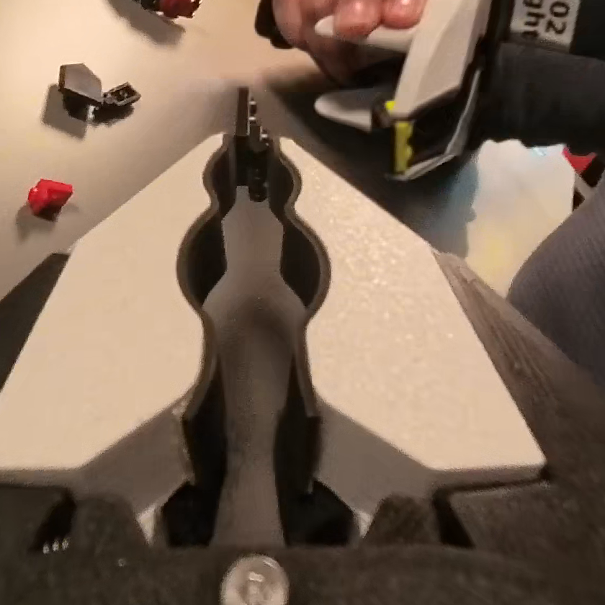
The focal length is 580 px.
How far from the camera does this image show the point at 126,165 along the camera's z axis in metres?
0.199

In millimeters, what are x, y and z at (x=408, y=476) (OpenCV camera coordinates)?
(11, 18, 70)

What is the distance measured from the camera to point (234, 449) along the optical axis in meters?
0.176

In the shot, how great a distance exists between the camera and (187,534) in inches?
6.10

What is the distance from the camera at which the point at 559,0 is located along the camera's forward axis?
25.7 cm

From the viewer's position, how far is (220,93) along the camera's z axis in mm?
263

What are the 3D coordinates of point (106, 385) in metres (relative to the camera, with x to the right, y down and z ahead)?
(-0.025, 0.010, 0.075)

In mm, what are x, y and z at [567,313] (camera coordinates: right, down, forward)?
(127, 1, 297)

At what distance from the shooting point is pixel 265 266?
22.4 centimetres

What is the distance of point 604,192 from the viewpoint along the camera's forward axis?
0.331m

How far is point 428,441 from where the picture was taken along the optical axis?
0.237 feet

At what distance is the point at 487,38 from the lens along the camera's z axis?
240mm
